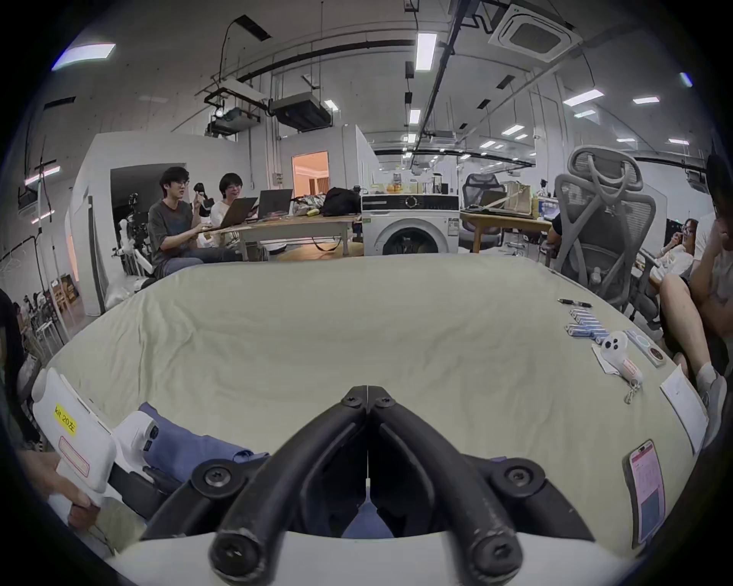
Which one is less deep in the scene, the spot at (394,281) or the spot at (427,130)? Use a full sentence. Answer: Weighing the spot at (394,281) against the spot at (427,130) for camera distance, the nearer is the spot at (394,281).
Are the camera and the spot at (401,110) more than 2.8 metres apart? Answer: yes
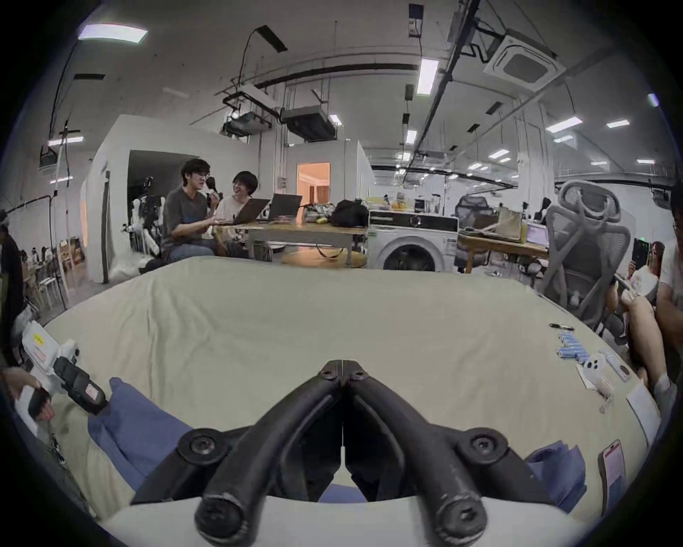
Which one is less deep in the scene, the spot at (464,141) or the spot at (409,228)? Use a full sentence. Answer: Weighing the spot at (464,141) against the spot at (409,228) for camera distance, the nearer is the spot at (409,228).
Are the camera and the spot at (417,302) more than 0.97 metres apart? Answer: no
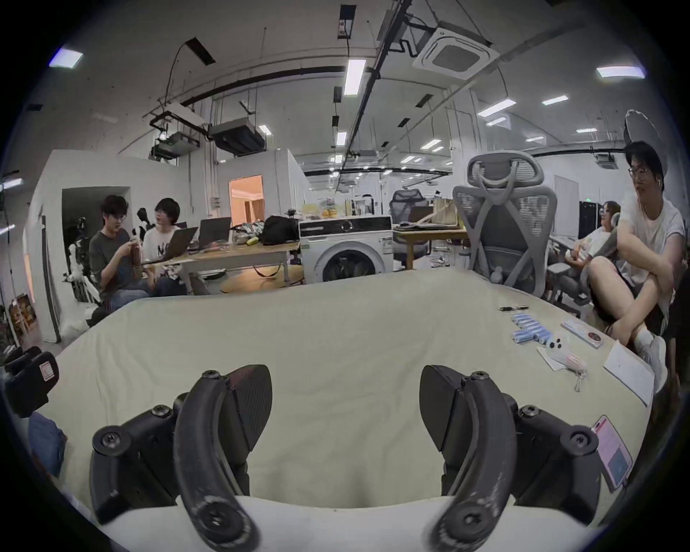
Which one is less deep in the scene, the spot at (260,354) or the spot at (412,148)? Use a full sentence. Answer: Weighing the spot at (260,354) against the spot at (412,148) for camera distance, the nearer is the spot at (260,354).
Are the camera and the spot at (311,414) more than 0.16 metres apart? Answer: yes
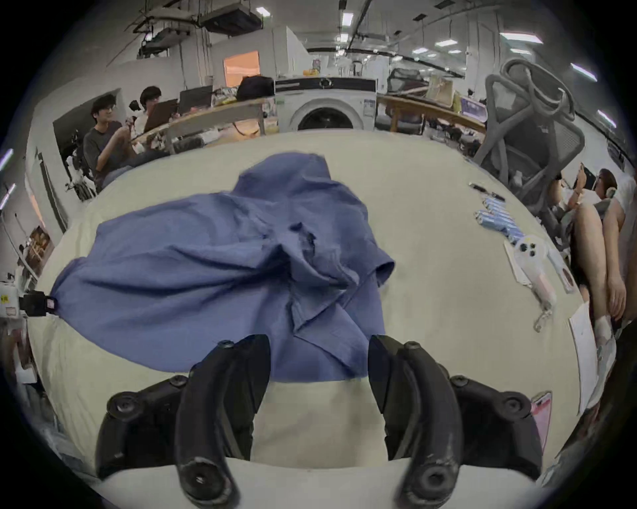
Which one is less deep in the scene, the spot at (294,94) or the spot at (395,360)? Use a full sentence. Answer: Weighing the spot at (294,94) against the spot at (395,360) for camera distance, the nearer is the spot at (395,360).
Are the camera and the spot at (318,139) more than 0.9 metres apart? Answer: no
